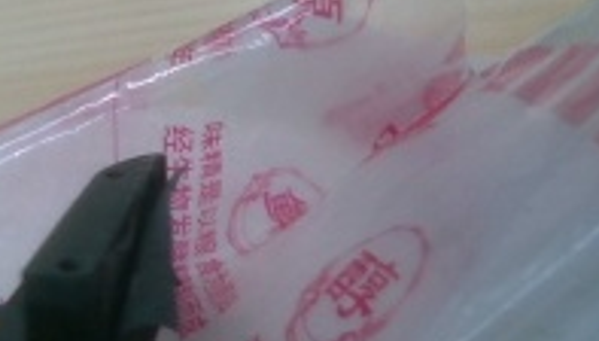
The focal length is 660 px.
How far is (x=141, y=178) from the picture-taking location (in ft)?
0.31

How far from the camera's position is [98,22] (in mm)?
218

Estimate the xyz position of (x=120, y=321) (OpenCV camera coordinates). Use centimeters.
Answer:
(-2.1, 1.7, 7.5)

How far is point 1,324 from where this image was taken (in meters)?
0.07

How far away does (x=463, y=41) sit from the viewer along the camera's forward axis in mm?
175

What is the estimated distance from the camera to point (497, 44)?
0.17 metres

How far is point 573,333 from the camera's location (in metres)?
0.07

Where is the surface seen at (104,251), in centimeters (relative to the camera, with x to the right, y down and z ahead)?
(-2.2, 0.9, 7.5)

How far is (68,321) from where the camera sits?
70mm

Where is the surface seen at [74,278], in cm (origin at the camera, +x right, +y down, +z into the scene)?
(-2.4, 1.1, 7.0)

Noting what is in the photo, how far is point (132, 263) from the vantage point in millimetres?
81

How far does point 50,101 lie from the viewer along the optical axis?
0.656 feet
